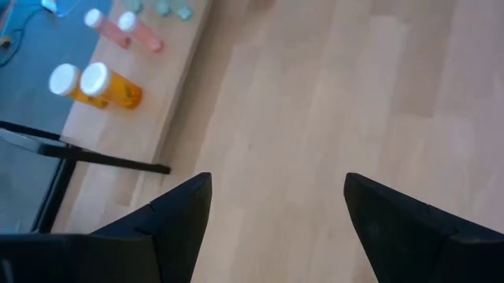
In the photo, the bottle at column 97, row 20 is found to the left of the gripper.
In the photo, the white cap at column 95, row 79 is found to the left of the gripper.
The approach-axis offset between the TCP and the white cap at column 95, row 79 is 23.2 centimeters.
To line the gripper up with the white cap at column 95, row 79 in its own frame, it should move 21.2 centimeters left and 2.4 centimeters up.
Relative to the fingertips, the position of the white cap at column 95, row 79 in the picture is higher.
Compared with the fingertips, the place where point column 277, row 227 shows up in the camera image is lower.
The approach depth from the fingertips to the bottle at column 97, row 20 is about 29.9 centimeters.
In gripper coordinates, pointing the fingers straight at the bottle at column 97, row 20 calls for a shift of 23.4 centimeters left and 9.8 centimeters up.
